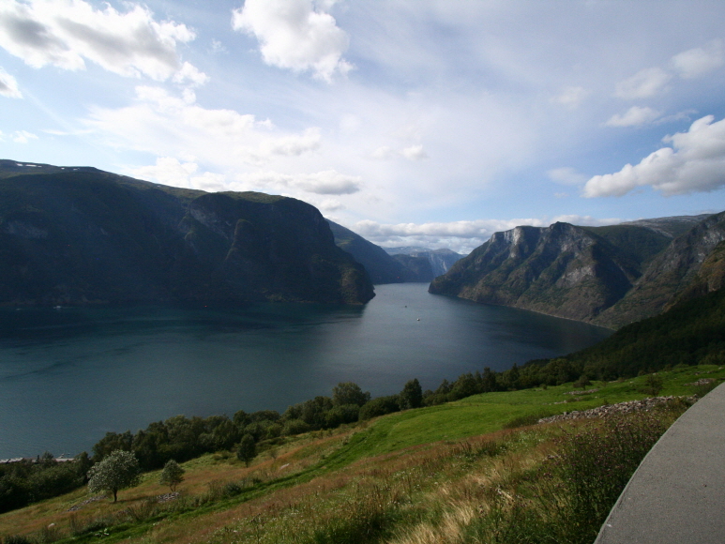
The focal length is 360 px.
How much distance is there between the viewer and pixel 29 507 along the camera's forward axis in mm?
32015

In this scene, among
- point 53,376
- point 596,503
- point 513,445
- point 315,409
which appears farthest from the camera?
point 53,376

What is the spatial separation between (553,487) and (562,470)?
0.52 meters

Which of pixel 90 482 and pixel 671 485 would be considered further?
pixel 90 482

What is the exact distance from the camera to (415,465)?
12.1 metres

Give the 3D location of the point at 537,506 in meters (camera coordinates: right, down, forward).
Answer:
(2.34, 3.16, 4.80)

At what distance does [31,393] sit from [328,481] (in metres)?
85.5

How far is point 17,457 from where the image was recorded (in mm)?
50143

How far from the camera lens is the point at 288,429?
162 ft

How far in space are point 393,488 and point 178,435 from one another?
169 ft

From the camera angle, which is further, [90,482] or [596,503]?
[90,482]

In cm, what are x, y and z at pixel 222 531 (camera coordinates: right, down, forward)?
(-362, 679, 935)

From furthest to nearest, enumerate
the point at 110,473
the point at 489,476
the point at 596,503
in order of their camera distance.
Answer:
1. the point at 110,473
2. the point at 489,476
3. the point at 596,503

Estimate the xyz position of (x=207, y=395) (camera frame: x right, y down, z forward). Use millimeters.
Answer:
(-31572, 25663, 73772)

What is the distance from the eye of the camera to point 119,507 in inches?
915

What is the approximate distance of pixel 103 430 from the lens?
58320 millimetres

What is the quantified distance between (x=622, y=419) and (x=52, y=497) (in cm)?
4920

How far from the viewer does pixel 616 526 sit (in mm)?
3082

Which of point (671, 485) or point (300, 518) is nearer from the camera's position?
point (671, 485)

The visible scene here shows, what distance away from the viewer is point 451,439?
1940cm

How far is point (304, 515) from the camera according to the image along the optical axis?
811 cm

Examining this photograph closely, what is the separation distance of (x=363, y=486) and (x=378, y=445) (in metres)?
13.7

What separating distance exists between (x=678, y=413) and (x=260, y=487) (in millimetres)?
17014
